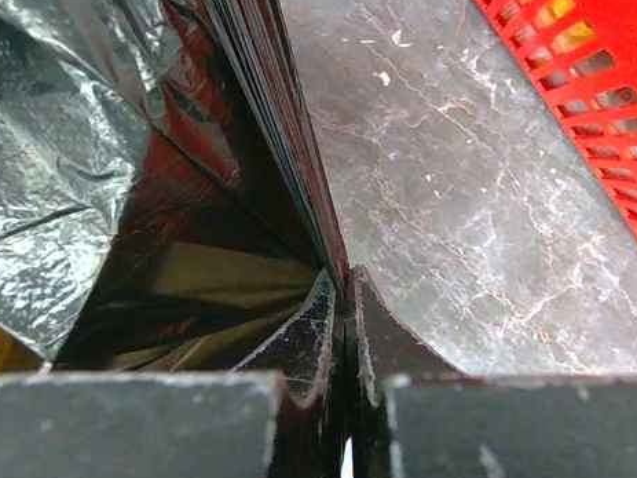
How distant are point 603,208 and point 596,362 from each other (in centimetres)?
9.8

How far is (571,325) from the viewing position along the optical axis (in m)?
0.33

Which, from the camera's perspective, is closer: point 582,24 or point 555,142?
point 582,24

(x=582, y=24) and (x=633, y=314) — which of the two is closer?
(x=582, y=24)

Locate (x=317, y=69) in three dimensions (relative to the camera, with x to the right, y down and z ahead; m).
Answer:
(-0.001, -0.099, 0.312)

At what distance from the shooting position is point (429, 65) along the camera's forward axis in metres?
0.31

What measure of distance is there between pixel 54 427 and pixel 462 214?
0.31m

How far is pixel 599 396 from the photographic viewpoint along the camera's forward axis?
0.03 m

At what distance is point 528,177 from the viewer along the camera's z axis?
32.1 centimetres

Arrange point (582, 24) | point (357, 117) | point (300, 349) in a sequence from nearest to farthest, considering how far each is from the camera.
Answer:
point (300, 349)
point (582, 24)
point (357, 117)

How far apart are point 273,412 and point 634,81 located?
0.725 feet

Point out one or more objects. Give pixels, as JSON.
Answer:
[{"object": "bag", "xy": [52, 116]}]

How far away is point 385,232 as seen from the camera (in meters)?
0.32

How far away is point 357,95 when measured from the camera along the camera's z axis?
0.31 meters

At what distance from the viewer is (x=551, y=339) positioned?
1.092ft

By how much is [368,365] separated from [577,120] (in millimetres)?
248

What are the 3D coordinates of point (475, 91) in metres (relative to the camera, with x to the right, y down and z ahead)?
(0.094, -0.088, 0.315)

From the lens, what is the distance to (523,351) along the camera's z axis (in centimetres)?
33.3
